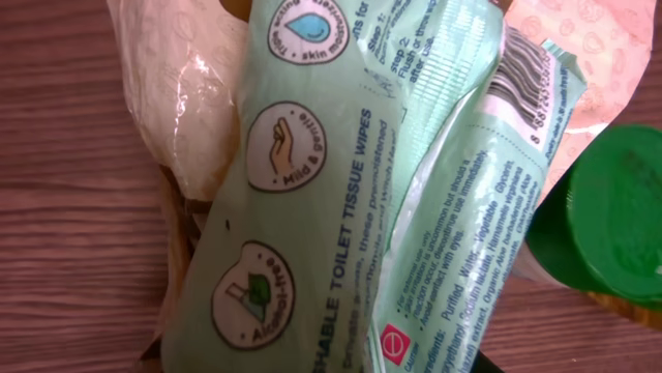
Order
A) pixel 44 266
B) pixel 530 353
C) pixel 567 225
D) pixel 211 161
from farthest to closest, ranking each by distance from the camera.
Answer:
pixel 530 353 > pixel 44 266 > pixel 567 225 > pixel 211 161

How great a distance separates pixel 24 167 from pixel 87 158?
27 mm

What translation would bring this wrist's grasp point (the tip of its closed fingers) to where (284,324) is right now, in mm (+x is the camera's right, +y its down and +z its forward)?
(-7, -10, -37)

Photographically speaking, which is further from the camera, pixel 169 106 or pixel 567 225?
pixel 567 225

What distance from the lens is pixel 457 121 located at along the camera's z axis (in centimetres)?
7.6

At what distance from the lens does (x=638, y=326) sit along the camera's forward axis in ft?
0.727

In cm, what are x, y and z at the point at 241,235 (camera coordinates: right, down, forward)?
(-1.7, 0.9, 6.4)

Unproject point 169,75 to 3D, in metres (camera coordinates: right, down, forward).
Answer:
(-0.042, -0.029, 0.086)

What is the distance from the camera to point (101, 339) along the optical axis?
158mm

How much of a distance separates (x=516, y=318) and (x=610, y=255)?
9.7 cm

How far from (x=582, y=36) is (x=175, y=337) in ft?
0.439

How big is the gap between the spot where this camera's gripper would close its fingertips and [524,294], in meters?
0.167

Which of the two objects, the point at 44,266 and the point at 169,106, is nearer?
the point at 169,106

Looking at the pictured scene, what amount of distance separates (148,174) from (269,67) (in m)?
0.129

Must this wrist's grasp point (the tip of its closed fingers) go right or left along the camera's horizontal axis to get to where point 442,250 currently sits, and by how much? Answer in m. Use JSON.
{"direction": "right", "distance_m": 0.024}

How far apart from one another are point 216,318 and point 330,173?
3.4 centimetres

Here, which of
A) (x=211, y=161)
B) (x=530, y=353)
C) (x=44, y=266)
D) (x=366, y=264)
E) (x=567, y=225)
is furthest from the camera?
(x=530, y=353)

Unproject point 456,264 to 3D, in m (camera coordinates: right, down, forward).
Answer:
(0.026, 0.016, 0.070)

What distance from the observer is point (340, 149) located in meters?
0.063

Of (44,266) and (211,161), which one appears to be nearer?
(211,161)

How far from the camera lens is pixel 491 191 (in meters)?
0.072

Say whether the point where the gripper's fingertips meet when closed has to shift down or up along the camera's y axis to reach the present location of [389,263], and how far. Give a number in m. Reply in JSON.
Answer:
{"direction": "up", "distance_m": 0.017}

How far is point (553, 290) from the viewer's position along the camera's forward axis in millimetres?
211

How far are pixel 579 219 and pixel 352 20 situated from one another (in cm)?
11.2

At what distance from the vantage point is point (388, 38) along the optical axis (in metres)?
0.074

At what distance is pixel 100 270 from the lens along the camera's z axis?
16.0 cm

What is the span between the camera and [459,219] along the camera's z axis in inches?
2.81
